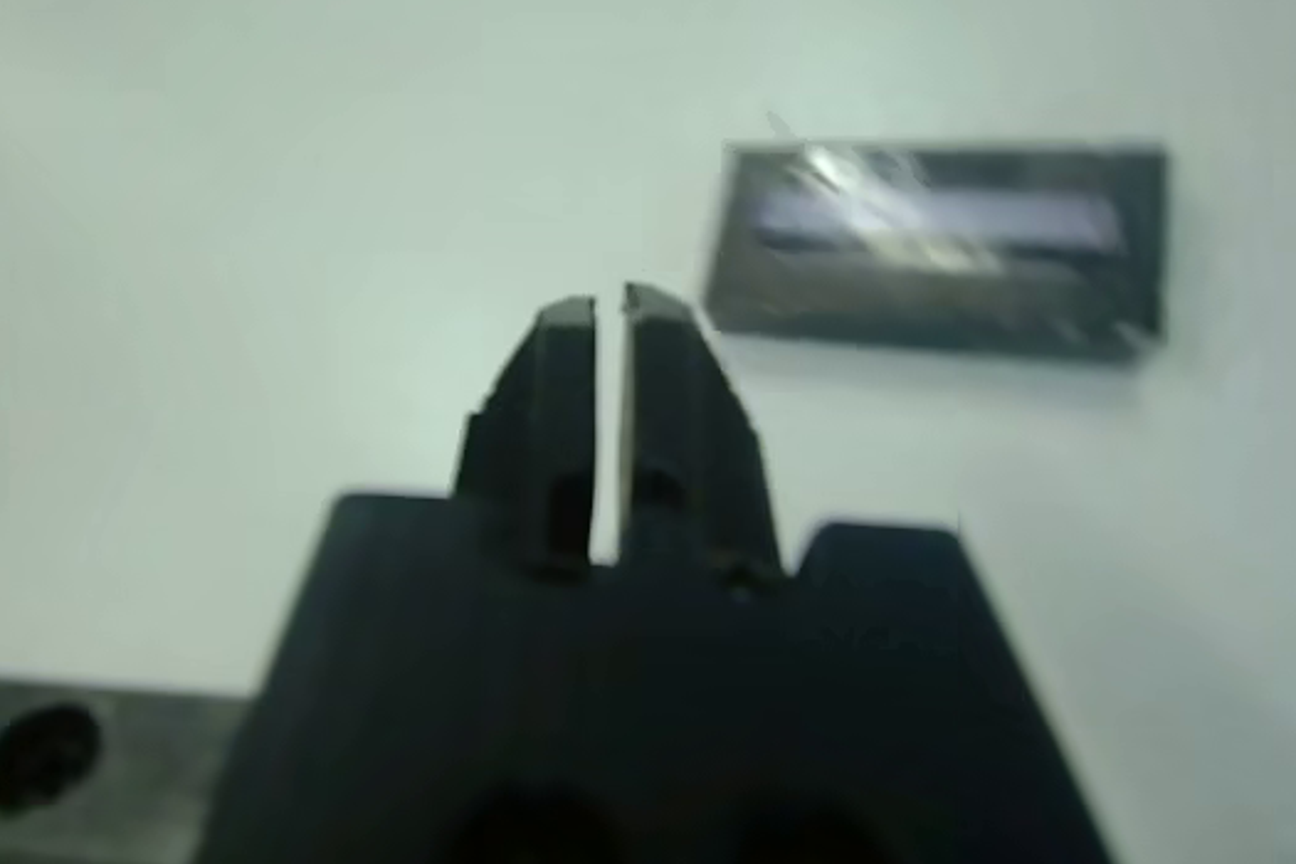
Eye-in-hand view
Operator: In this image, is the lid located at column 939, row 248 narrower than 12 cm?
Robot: Yes
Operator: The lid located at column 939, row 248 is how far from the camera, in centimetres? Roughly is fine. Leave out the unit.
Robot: 19
